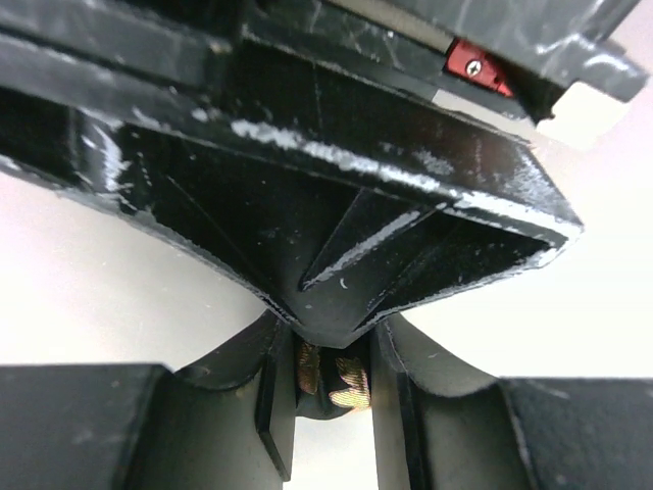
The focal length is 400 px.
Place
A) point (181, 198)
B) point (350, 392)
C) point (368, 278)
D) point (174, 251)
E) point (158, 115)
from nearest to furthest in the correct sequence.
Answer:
point (158, 115) < point (181, 198) < point (368, 278) < point (350, 392) < point (174, 251)

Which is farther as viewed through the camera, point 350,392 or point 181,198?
point 350,392

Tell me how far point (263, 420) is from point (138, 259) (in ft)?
0.34

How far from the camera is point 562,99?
49 mm

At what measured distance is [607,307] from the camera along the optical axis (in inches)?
6.01

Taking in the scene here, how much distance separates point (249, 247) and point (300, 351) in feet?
0.19

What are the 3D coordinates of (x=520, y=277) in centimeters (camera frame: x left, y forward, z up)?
(-7.2, 15.0, -1.2)

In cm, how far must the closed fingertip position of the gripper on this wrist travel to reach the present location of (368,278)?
6.1

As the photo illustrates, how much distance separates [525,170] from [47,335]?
177mm

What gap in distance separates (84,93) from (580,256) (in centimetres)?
16.2

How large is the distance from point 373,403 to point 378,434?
10 mm

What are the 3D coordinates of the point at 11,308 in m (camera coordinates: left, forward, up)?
(0.125, 0.154, -0.025)

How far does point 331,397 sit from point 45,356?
118 mm

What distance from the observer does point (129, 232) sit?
147 mm

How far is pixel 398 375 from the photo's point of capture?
2.81 inches

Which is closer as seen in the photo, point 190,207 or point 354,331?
point 190,207

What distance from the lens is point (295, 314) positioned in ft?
0.33

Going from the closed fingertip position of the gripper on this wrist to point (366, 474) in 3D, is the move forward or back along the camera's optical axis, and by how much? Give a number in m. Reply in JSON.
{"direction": "forward", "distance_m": 0.019}

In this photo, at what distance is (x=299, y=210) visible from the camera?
73mm

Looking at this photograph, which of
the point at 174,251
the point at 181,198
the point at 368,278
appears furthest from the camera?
the point at 174,251

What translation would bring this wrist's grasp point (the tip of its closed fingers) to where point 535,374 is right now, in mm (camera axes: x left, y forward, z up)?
(-81, 9, -32)

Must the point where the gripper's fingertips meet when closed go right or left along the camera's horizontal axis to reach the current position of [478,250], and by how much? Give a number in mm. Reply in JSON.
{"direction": "right", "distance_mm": 26}

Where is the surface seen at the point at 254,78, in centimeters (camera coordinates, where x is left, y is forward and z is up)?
(0.9, 4.6, 2.0)

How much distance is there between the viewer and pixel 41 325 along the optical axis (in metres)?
0.15

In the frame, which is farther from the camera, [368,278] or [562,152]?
[562,152]

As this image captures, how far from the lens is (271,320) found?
0.357 feet

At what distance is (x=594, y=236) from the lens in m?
0.15
